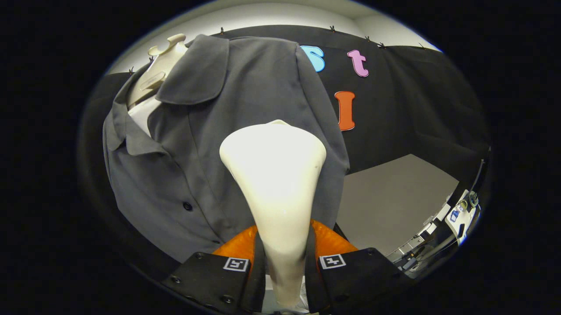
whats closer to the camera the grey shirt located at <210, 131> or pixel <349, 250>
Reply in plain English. Between the grey shirt located at <210, 131> and pixel <349, 250>, the one that comes first in depth is pixel <349, 250>.
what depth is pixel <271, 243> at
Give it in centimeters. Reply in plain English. Pixel <271, 243> lies at roughly 9.9 centimeters from the camera.
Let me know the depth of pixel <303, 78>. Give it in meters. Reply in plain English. Pixel <303, 78> is at a depth of 0.151 meters.
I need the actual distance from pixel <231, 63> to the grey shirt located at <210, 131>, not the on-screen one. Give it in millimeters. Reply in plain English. The direct distance between pixel <231, 63> and the grey shirt located at <210, 131> works out to 103 millimeters.
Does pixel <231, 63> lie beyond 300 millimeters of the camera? no
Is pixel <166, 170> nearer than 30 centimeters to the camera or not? yes
